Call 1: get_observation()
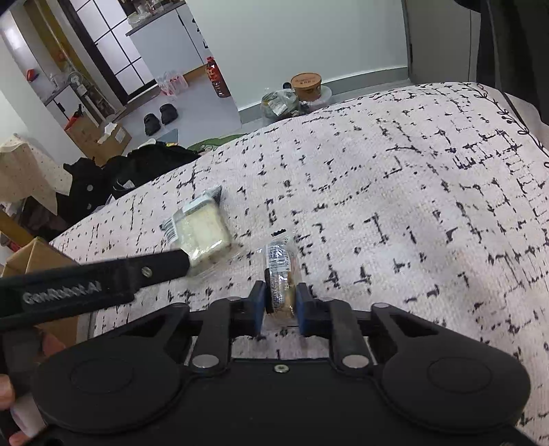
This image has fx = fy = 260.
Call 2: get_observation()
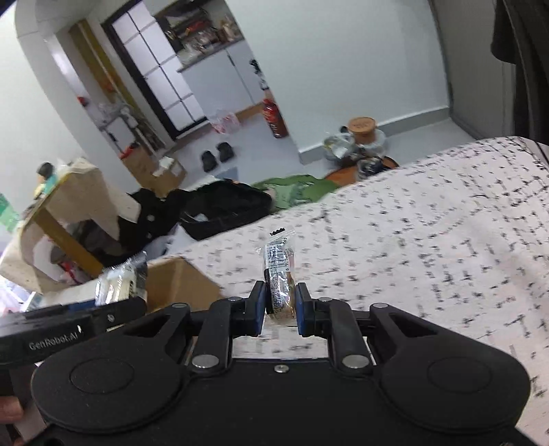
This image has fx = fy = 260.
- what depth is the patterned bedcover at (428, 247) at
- 0.26 metres.
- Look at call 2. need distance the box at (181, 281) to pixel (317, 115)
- 1.19 metres.
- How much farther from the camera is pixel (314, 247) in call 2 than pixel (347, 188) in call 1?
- 0.14 metres.
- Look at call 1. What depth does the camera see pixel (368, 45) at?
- 0.95 metres.
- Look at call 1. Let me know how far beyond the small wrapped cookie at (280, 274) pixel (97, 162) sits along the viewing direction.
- 1.29 metres.
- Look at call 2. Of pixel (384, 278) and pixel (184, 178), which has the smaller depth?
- Pixel (384, 278).
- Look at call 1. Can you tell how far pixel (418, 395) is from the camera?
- 0.04 metres.
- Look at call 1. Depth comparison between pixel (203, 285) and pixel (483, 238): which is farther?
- Pixel (203, 285).
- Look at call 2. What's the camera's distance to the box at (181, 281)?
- 0.26 metres.
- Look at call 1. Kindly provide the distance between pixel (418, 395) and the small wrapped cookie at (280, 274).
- 0.10 metres.
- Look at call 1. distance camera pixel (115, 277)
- 0.09 metres.
